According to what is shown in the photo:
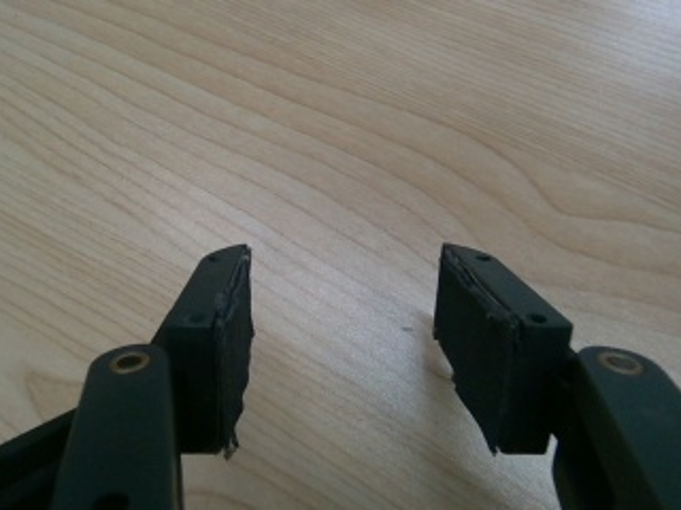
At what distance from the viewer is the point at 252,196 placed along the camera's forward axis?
14.5 centimetres

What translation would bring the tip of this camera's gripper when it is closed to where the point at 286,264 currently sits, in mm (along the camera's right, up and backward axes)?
(-16, 6, -22)

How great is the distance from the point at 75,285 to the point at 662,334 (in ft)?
0.533

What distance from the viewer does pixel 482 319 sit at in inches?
3.23

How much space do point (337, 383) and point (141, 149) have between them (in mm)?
105

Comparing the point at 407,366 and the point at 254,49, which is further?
the point at 254,49

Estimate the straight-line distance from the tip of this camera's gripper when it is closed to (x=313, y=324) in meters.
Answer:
0.019

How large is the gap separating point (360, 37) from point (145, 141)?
0.088 m

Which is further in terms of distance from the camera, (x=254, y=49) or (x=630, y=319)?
(x=254, y=49)

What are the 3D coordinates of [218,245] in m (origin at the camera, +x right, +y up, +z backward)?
(-0.037, 0.003, -0.139)

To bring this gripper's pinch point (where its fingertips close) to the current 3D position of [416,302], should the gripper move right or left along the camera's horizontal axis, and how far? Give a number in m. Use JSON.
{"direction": "right", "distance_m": 0.020}

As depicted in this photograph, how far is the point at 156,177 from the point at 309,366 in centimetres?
8.3

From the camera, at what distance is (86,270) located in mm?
138

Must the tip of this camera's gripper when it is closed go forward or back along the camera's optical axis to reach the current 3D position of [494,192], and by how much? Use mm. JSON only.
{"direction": "forward", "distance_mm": 28}

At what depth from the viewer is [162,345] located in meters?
0.071

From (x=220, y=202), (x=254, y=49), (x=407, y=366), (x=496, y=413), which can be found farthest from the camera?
(x=254, y=49)

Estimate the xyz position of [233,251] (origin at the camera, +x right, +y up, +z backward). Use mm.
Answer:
(-23, 1, -97)

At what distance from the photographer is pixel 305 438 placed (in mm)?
114

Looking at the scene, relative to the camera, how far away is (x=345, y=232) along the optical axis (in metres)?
0.138

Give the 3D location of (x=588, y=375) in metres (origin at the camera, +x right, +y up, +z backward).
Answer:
(0.035, -0.017, -0.067)

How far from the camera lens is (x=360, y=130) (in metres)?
0.154

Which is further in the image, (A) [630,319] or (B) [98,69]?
(B) [98,69]

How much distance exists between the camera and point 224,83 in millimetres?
168

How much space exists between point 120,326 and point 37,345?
26 mm

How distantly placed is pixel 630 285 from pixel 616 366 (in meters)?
0.068

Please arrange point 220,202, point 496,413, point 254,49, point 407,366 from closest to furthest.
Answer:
point 496,413
point 407,366
point 220,202
point 254,49

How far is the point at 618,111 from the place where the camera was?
15.1 cm
